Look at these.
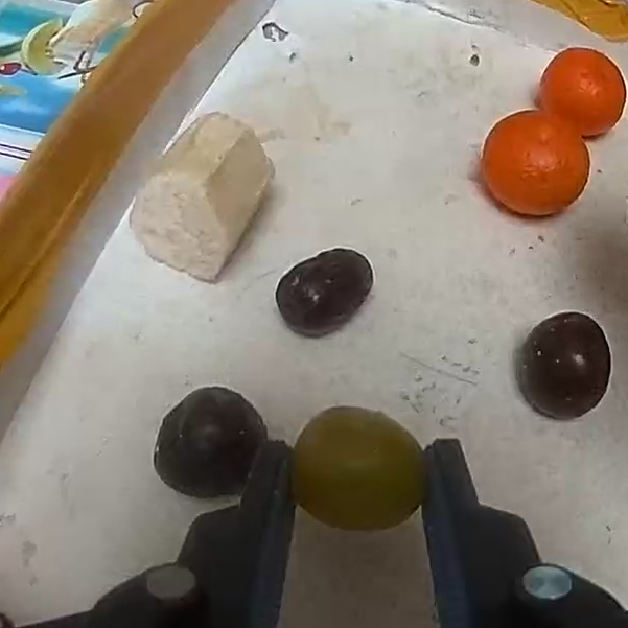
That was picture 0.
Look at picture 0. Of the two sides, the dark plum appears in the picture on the left.
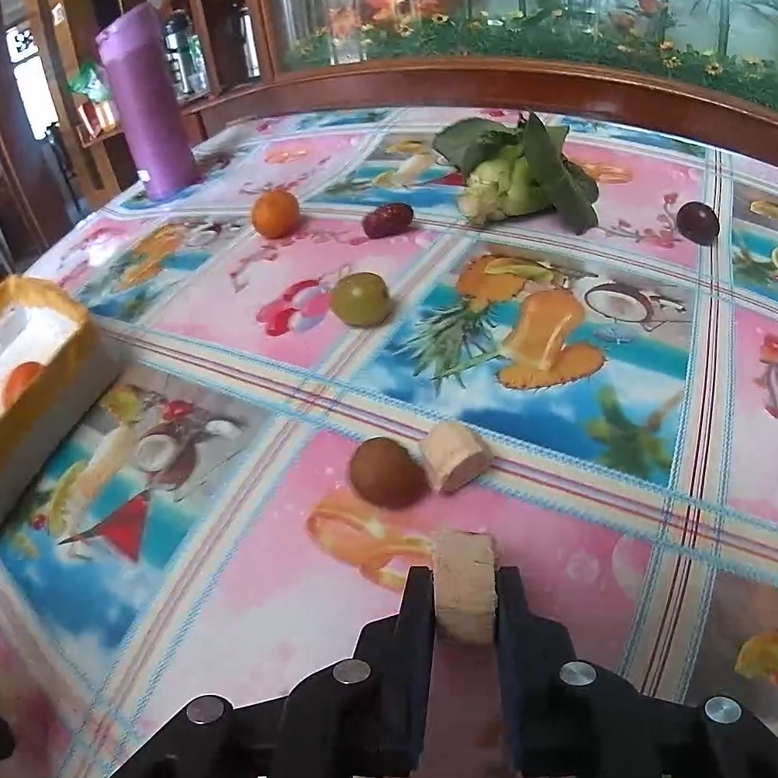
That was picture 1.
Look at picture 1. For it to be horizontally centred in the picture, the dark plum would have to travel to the left.
